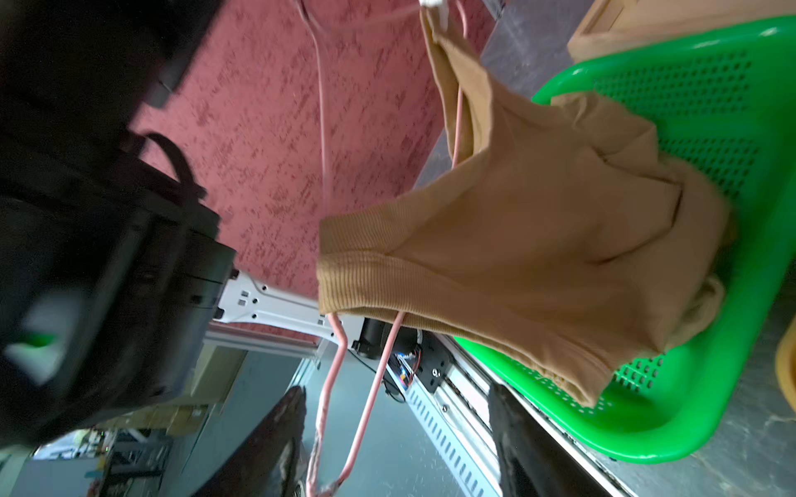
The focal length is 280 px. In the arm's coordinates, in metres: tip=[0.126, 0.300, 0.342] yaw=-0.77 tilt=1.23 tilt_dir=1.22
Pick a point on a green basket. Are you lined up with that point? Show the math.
Green basket: pixel (646, 443)
Where the gripper would land if it went straight down: (620, 423)
Gap right in the image ≈ 0.015 m
Gap up in the image ≈ -0.013 m
Image right, in the arm's axes = (cos(yaw), sin(yaw)) = (cos(-0.77), sin(-0.77)) = (0.718, -0.696)
Image up, in the arm's axes = (-sin(yaw), cos(yaw)) = (0.696, 0.718)
Move = gap right × image right + gap up × image up = 0.015 × (0.718, -0.696) + (-0.013) × (0.696, 0.718) = (0.002, -0.020) m
Target = tip + move = (0.126, 0.300) + (0.002, -0.020) = (0.128, 0.280) m
Length of the move = √(0.002² + (-0.020)²) = 0.02010 m
Lined up (within 0.02 m)? 0.02010 ≥ 0.02, so no
